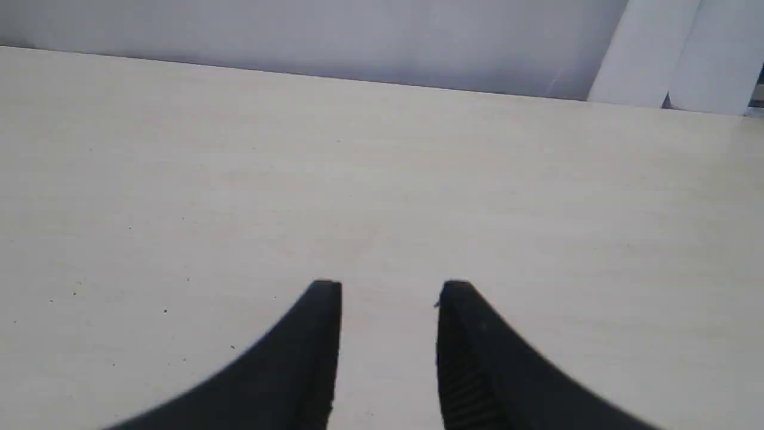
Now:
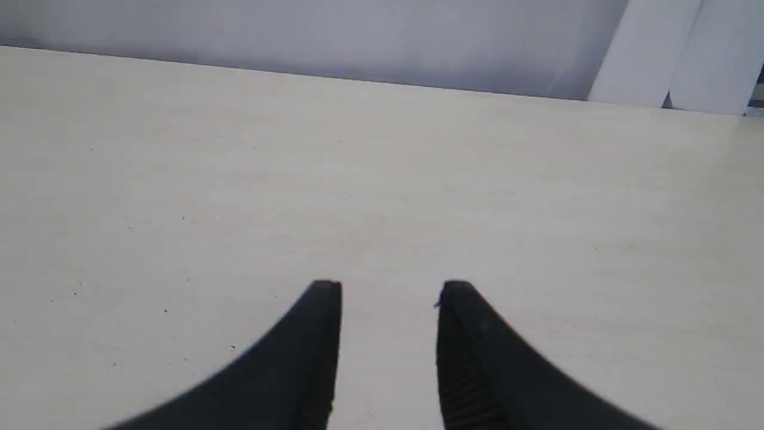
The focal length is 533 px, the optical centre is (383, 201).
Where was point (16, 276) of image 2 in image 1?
[13, 277]
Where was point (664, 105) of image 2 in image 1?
[663, 105]
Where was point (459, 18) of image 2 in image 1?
[458, 19]
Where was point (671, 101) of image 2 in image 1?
[670, 102]
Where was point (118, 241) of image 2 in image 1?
[116, 241]
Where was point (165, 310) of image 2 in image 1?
[163, 311]
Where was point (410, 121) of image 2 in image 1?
[409, 121]
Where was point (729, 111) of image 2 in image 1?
[729, 111]
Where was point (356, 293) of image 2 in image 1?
[356, 293]
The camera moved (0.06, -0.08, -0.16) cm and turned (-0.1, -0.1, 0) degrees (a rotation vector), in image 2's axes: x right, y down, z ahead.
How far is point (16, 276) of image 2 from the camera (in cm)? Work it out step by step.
In image 1: (13, 277)
Lens distortion: small
With the camera's turn undone = (13, 277) rotated by (0.1, 0.1, 0) degrees = (14, 276)
Disparity in x = 14 − 16 = -2 px, too small to triangulate
Depth by eye ≈ 34.0 cm
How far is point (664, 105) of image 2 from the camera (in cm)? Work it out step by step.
In image 1: (663, 105)
Lens distortion: small
With the camera's turn undone = (663, 105) rotated by (0.1, 0.1, 0) degrees = (664, 104)
Disparity in y = 104 − 105 = -1 px, too small to triangulate
Depth by eye ≈ 69.5 cm
